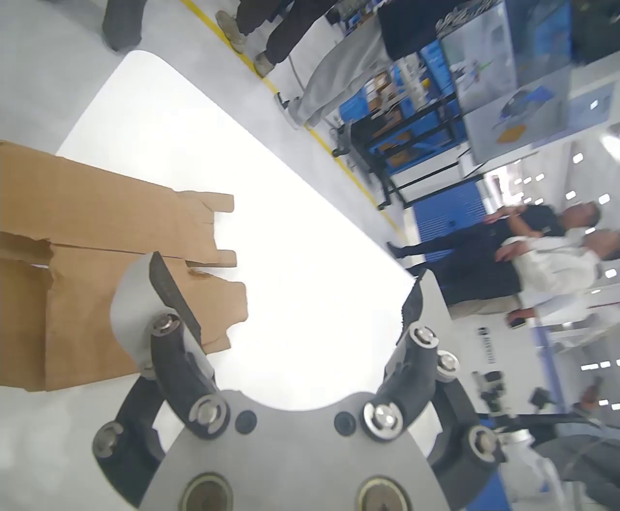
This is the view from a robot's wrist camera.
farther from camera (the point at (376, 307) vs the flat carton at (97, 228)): the point at (376, 307)
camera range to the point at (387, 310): 22.3 inches
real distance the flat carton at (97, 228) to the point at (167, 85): 7.6 inches
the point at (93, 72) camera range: 29.0 inches
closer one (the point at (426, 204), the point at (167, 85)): the point at (167, 85)
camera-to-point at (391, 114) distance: 101.0 inches
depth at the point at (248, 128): 51.4 inches
